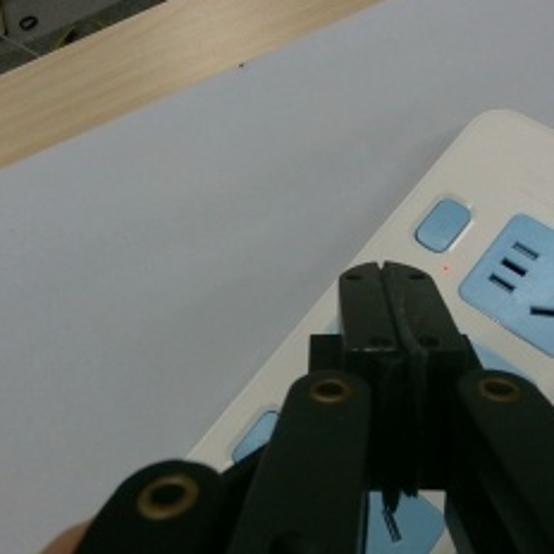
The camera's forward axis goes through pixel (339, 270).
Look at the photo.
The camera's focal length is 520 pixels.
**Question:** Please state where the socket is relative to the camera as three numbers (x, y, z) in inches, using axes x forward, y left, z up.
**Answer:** 5.9, -2.3, -0.1

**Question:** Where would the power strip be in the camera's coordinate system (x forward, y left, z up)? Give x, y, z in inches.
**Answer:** 6.2, -2.4, 0.7

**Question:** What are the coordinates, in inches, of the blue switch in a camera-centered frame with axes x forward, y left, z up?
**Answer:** 6.3, -1.2, 0.5

